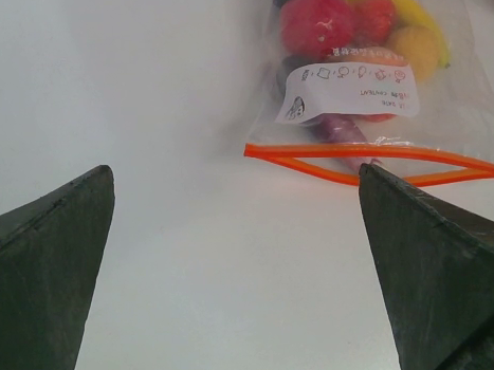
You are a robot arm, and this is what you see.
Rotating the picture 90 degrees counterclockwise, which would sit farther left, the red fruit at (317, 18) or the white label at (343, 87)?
The red fruit
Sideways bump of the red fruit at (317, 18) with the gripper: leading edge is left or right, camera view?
Right
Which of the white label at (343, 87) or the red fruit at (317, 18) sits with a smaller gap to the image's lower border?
The white label
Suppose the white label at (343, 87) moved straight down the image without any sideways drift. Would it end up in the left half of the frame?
No
